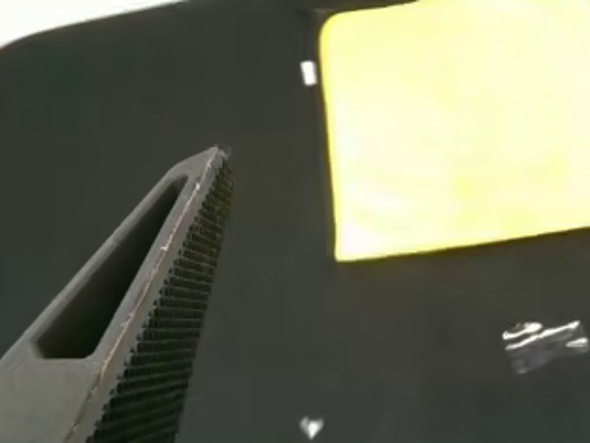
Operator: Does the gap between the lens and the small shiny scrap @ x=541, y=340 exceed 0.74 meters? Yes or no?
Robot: no
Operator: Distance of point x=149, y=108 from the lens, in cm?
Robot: I'd estimate 61.7 centimeters.
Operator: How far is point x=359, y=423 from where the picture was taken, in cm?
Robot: It's about 42.4 centimeters away.
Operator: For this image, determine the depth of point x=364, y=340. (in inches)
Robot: Close to 17.9 inches.
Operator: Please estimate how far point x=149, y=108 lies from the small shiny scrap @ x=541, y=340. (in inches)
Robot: approx 16.5 inches
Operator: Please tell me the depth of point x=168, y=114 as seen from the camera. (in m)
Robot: 0.608 meters, roughly.
